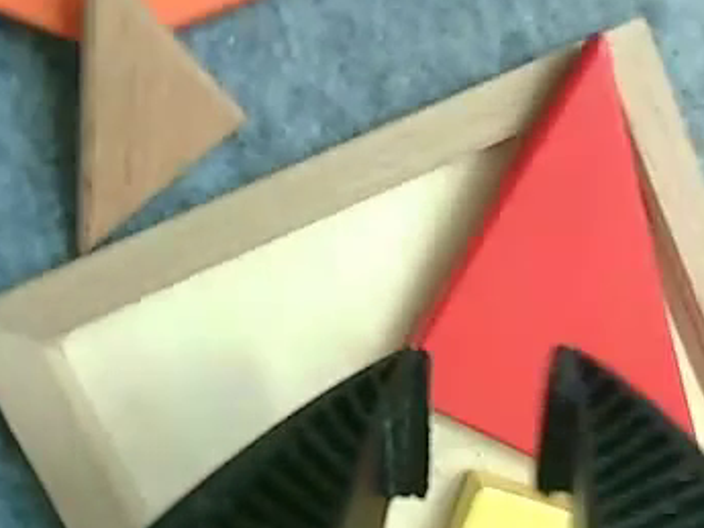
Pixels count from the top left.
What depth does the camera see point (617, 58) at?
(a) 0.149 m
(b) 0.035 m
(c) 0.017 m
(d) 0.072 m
(a) 0.149 m

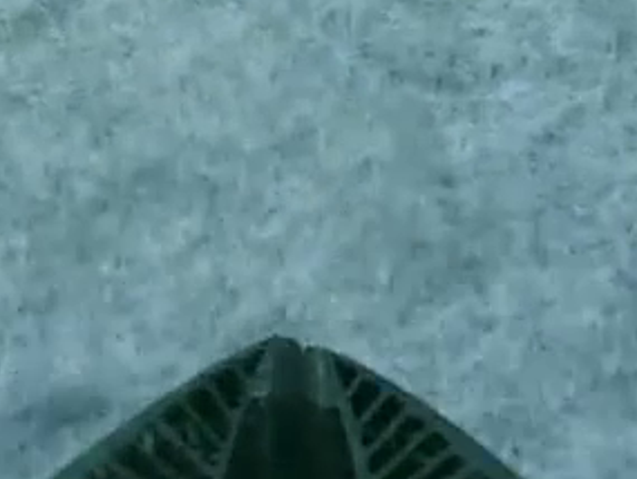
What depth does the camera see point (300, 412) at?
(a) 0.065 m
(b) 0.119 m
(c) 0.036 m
(b) 0.119 m

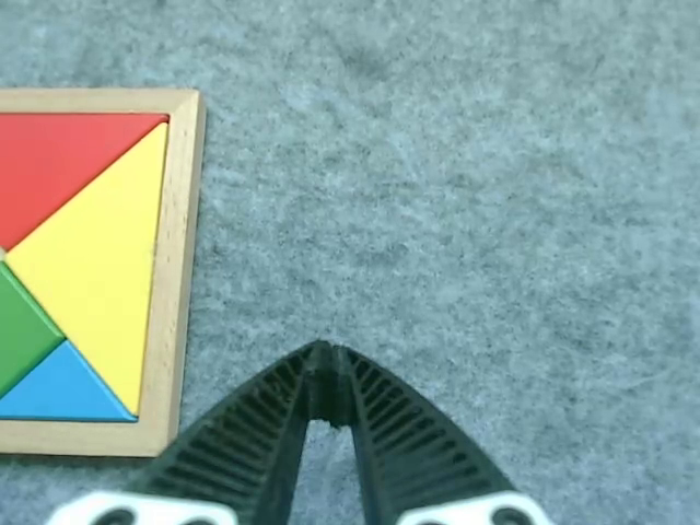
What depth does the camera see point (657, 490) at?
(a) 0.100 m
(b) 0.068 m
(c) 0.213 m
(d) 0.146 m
(d) 0.146 m

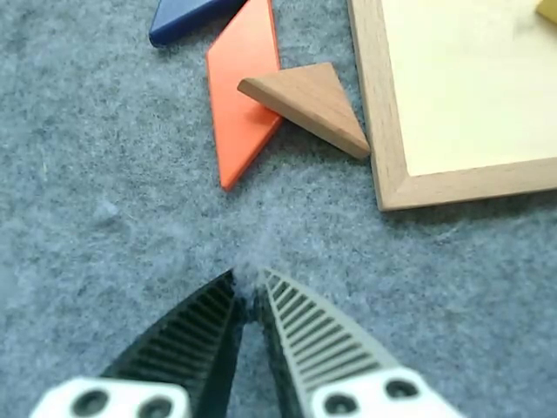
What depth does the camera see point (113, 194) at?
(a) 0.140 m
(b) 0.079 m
(a) 0.140 m

